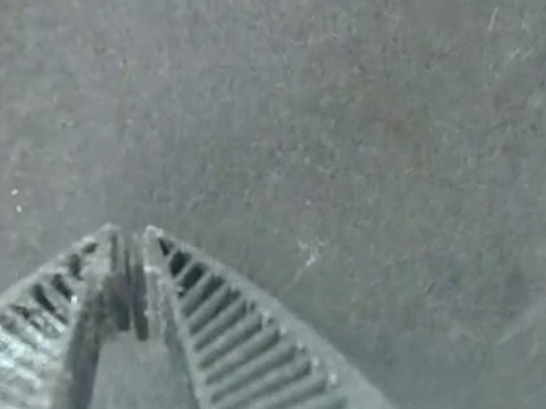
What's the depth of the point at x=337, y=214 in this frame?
About 15.0 cm.
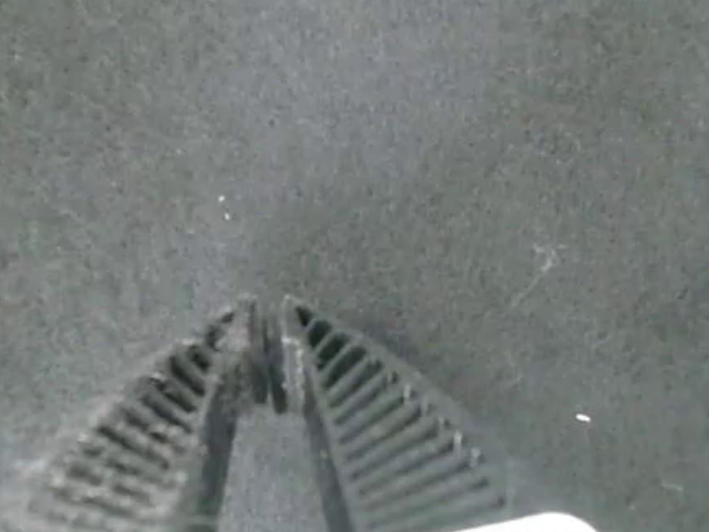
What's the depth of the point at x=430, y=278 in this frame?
About 13.5 cm.
